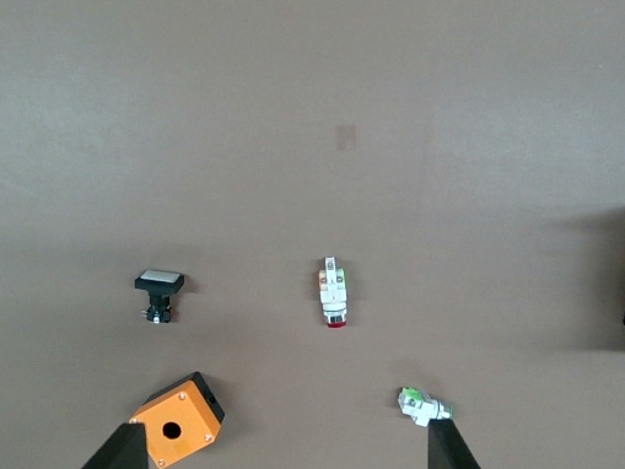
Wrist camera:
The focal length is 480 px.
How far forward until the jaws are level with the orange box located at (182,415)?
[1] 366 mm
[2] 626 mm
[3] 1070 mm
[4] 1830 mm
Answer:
1
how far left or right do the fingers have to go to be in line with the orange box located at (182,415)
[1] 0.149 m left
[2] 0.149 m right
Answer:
1
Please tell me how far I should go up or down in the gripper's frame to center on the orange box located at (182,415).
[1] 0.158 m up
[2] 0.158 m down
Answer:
2
